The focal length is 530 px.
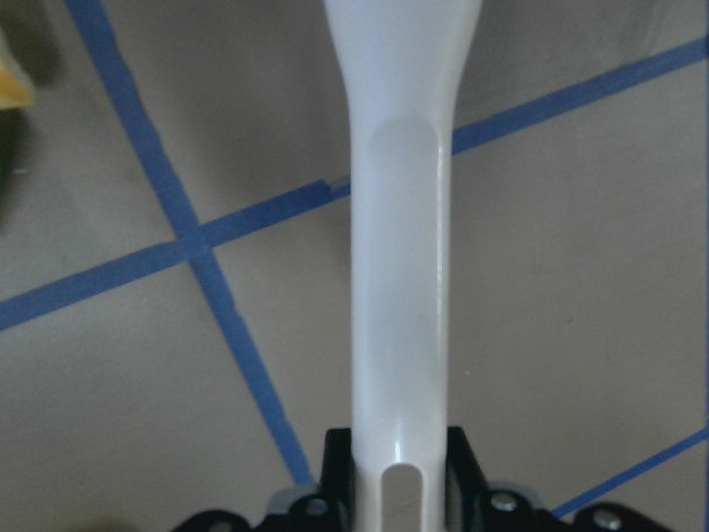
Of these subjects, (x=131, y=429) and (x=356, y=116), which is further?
(x=131, y=429)

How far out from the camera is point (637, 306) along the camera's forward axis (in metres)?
0.28

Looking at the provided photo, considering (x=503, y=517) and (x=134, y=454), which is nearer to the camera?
(x=503, y=517)

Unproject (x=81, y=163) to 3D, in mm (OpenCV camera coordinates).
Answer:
(-92, -34, 178)

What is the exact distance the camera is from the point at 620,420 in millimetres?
307

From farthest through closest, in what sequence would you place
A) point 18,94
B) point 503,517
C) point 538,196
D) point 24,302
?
point 538,196 → point 24,302 → point 18,94 → point 503,517

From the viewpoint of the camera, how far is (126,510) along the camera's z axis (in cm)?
23.1

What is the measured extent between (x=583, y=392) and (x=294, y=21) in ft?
0.78

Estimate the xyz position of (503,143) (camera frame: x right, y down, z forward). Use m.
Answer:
(0.063, -0.052, 0.223)

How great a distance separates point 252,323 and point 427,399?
0.10 meters

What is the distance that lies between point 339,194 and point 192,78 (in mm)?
67

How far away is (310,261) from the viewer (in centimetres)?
21.5

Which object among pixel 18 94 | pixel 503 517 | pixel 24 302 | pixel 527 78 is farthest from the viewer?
pixel 527 78

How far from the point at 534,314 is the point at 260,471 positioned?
0.15 meters

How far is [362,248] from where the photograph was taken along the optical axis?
0.420 ft

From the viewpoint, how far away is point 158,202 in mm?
190

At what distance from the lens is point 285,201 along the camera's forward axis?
7.98 inches

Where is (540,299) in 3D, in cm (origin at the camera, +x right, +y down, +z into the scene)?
(9.1, 1.7, 25.8)

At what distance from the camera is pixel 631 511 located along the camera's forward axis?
0.345 feet

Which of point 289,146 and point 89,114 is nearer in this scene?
point 89,114

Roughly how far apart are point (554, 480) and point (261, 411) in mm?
186

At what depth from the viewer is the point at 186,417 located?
0.22 m

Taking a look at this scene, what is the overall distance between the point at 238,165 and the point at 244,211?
17mm
